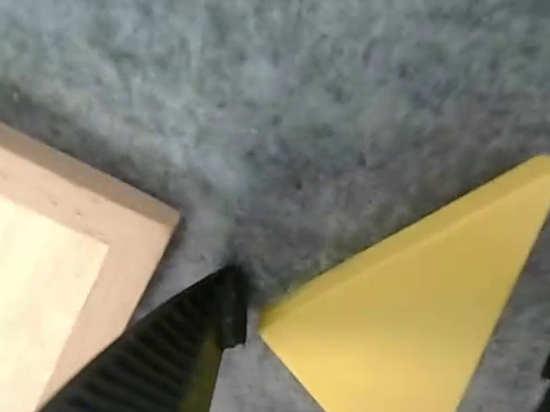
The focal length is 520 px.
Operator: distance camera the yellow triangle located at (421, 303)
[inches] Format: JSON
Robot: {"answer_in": 4.5}
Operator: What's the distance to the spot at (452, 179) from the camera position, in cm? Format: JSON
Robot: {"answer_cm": 11.1}
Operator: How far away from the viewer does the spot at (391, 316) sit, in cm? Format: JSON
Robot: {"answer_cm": 11.6}
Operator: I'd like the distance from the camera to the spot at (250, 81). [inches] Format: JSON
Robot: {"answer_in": 4.0}
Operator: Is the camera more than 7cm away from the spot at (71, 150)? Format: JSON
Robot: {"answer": true}
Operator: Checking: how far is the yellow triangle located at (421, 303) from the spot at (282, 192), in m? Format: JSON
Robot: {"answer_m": 0.039}
